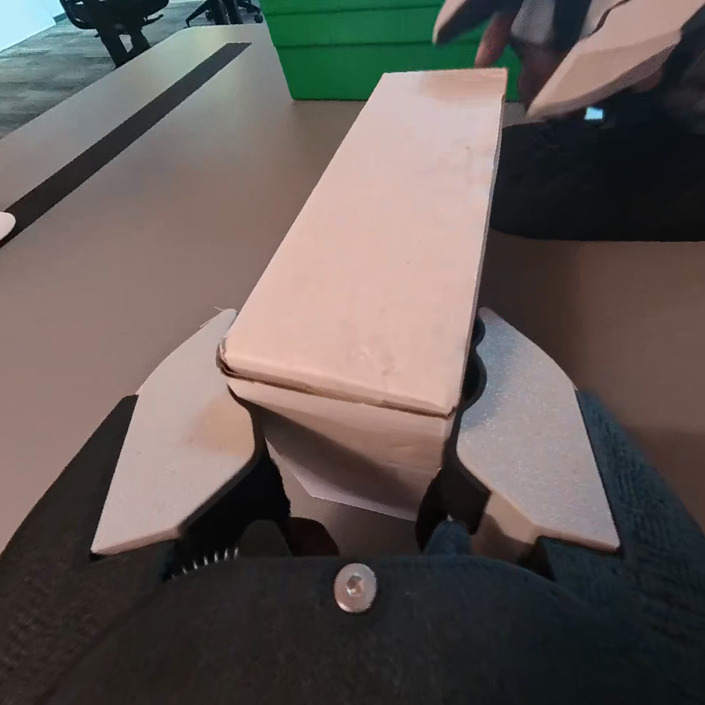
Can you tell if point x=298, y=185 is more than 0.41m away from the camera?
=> No.
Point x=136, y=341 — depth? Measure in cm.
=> About 22.8cm.
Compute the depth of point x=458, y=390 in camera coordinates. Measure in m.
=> About 0.069m.
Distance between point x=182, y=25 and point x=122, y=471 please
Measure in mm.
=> About 4678mm.
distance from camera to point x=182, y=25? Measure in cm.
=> About 326.9cm.
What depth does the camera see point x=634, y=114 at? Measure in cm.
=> About 25.7cm.
